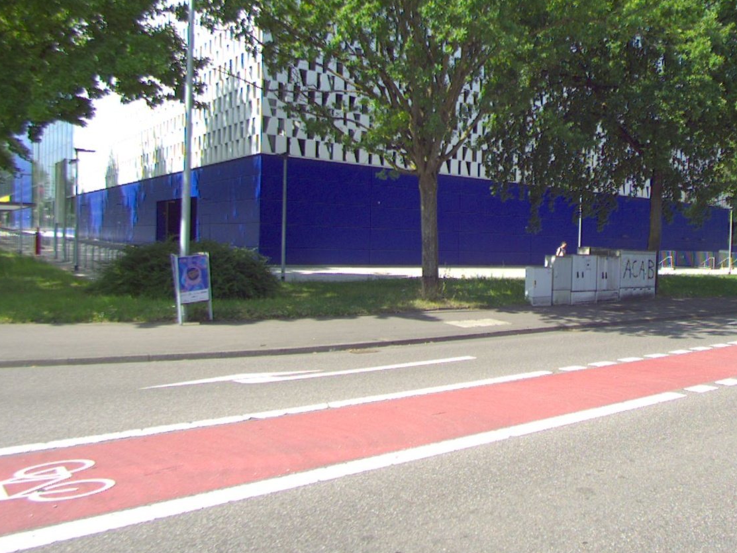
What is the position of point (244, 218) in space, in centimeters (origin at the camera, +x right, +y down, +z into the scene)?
(-553, -253, 3090)

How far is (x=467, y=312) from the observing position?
52.3 ft

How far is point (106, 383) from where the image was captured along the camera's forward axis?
8.26m

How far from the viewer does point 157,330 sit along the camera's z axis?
1224 centimetres

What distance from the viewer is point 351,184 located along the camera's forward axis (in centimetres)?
3182

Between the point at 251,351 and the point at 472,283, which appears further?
the point at 472,283

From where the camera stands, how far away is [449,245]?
35205 millimetres

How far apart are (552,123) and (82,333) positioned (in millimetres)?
11982

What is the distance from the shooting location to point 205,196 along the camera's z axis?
1386 inches

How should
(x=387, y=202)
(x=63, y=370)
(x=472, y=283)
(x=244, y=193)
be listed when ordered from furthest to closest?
(x=387, y=202) > (x=244, y=193) > (x=472, y=283) > (x=63, y=370)

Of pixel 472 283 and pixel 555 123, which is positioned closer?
pixel 555 123

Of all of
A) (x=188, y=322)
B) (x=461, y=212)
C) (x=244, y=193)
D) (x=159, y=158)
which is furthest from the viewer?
(x=159, y=158)

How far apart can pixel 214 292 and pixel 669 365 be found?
1071 cm

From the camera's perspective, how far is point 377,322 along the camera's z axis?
1394 centimetres

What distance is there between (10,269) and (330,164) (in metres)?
13.4

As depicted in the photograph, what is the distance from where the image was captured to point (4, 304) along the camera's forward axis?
1435cm

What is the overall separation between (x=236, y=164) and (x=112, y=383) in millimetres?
24481

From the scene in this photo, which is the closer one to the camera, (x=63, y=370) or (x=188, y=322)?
(x=63, y=370)

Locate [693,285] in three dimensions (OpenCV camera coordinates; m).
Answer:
(14.18, 0.41, 27.15)

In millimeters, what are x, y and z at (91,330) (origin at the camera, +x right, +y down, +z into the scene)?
(-4659, 876, 12026)

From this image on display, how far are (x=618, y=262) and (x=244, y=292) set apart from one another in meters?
11.5

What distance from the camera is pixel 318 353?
10729mm

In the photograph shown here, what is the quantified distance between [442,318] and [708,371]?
693 cm
